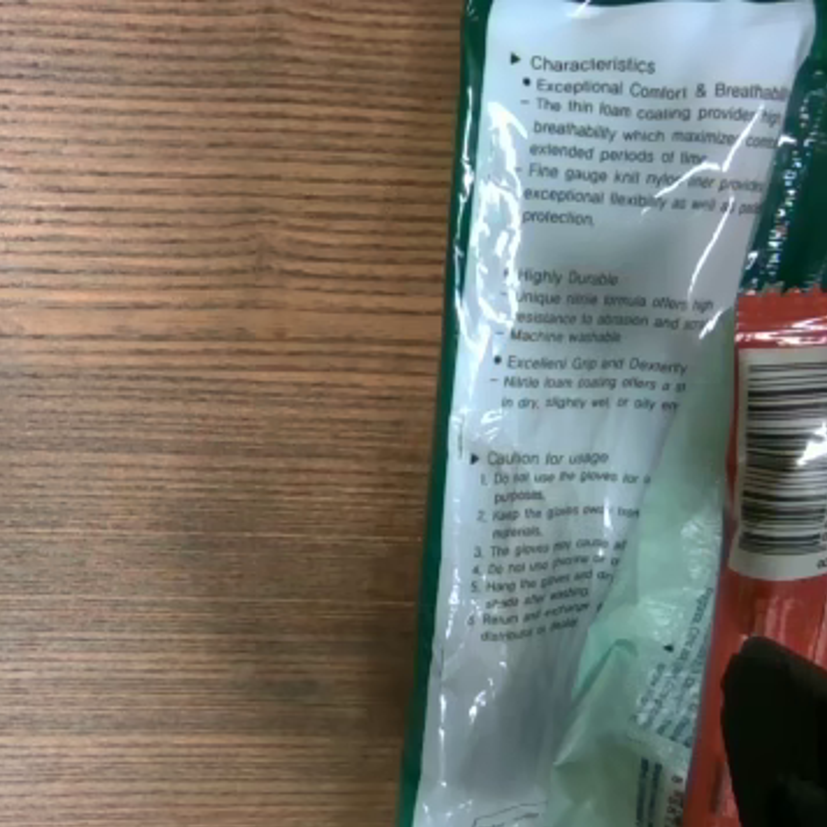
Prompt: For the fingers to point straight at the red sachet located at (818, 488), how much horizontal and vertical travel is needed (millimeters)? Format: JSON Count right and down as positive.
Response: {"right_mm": 65, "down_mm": -21}

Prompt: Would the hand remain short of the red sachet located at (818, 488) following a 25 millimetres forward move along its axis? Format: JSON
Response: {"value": false}

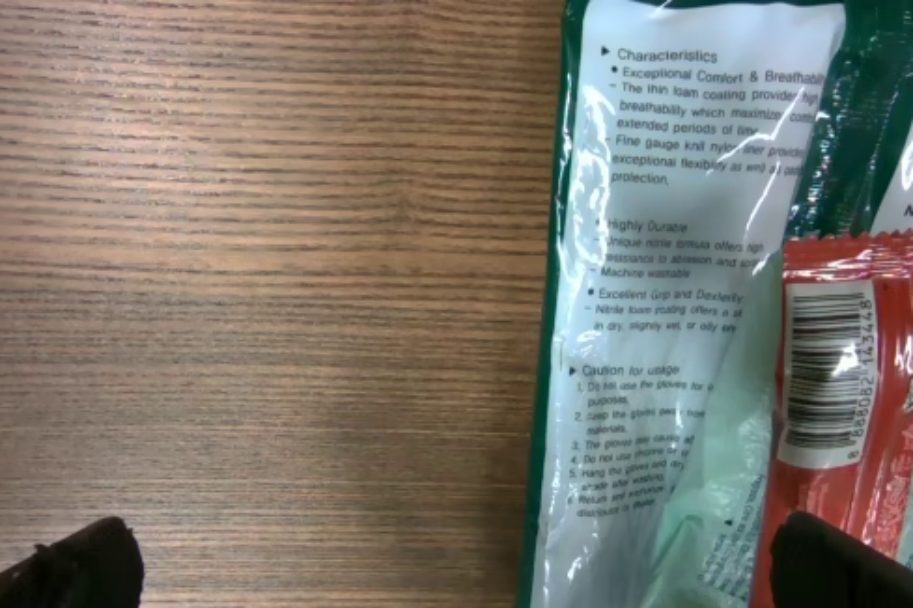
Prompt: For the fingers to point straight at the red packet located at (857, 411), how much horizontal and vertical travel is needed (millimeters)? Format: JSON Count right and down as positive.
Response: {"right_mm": 69, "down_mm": -16}

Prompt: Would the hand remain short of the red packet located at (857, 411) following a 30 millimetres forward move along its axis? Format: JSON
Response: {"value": false}

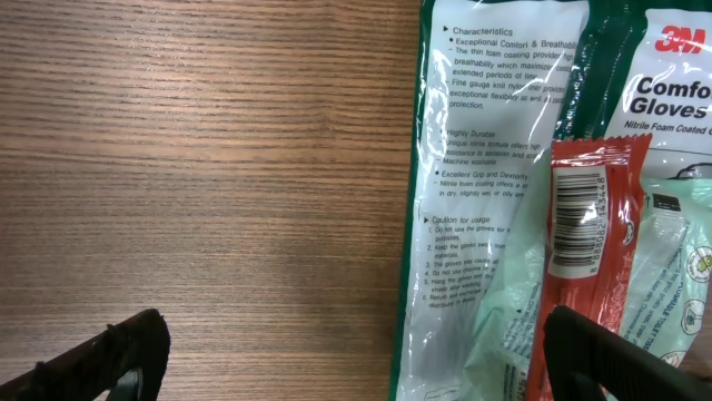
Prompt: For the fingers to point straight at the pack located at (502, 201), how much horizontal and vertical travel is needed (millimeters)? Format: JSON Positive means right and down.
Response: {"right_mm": 56, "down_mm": -11}

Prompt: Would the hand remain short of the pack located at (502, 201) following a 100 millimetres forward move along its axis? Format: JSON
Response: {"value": false}

